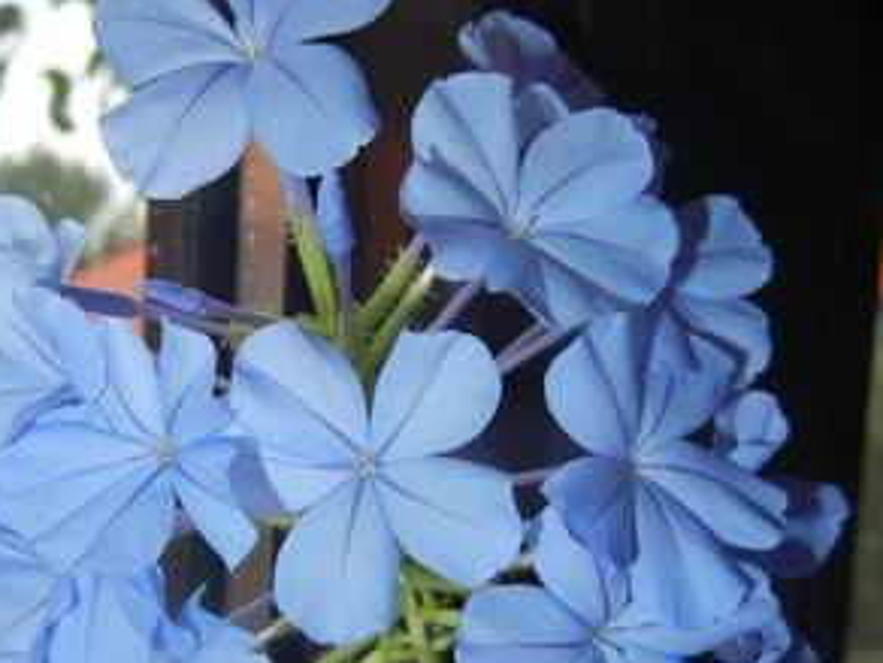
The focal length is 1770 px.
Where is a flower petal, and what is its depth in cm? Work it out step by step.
Pixel: (300, 410)
Opposite edges: (273, 325), (325, 491)
Span in pixels = √((325 - 273)² + (491 - 325)²) = 174 px
Physical span ≈ 1.9 cm
Depth = focal length × physical span / span in pixels = 1770 × 1.9 / 174 = 19.3 cm
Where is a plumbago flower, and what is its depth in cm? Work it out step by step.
Pixel: (373, 470)
Opposite edges: (300, 328), (391, 622)
Span in pixels = √((391 - 300)² + (622 - 328)²) = 308 px
Physical span ≈ 3.4 cm
Depth = focal length × physical span / span in pixels = 1770 × 3.4 / 308 = 19.5 cm
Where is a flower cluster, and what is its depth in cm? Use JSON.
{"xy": [376, 534], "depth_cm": 19.3}
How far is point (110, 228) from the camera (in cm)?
30.8
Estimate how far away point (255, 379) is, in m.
0.19
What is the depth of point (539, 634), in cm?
20.3
